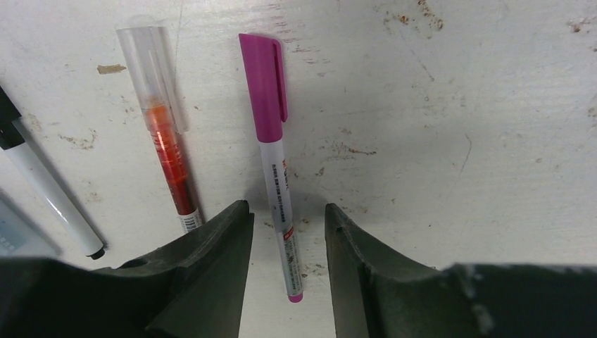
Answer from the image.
What is the separation between the fingertips and the magenta cap near x=265, y=95?
0.057 m

